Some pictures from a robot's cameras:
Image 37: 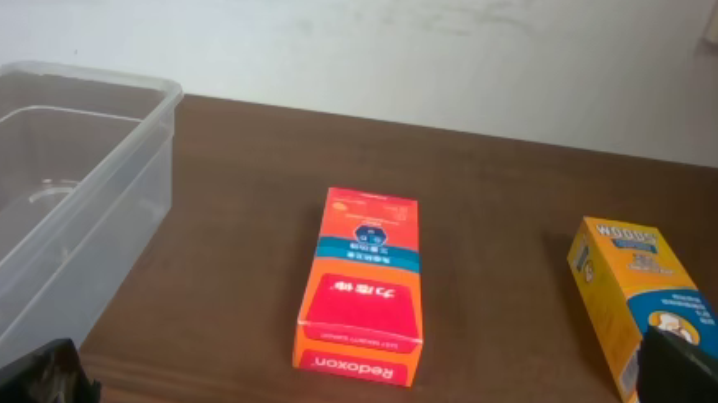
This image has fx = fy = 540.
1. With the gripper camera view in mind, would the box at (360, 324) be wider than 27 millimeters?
yes
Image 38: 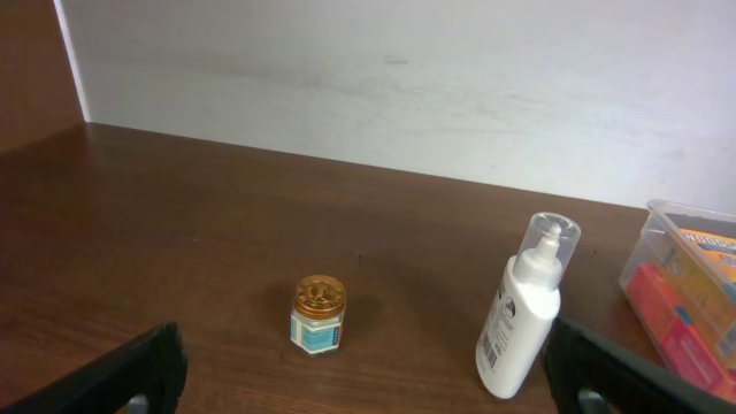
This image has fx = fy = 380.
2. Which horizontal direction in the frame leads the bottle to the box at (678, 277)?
right
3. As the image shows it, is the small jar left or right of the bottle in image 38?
left
